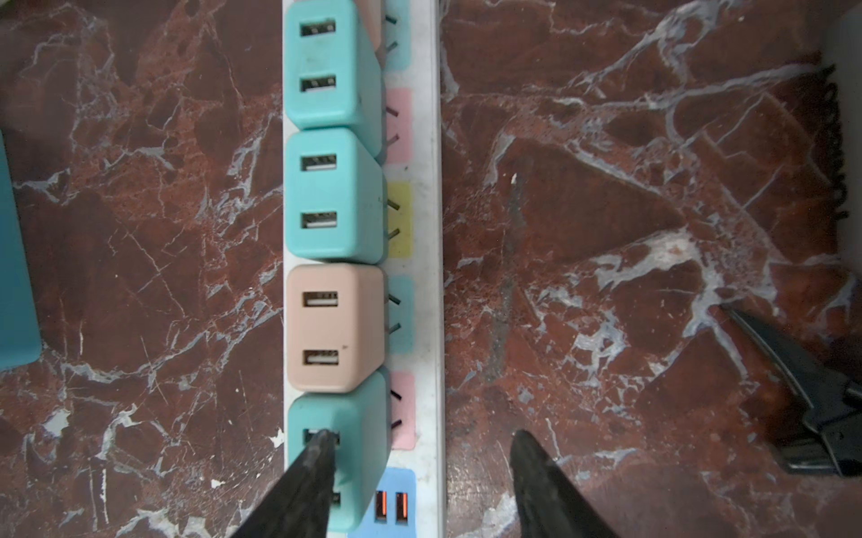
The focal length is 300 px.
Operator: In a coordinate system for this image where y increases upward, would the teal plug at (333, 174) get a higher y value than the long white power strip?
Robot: no
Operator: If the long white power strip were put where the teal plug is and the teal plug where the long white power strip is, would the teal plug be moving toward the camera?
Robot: no
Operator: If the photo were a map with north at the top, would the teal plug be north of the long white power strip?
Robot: no
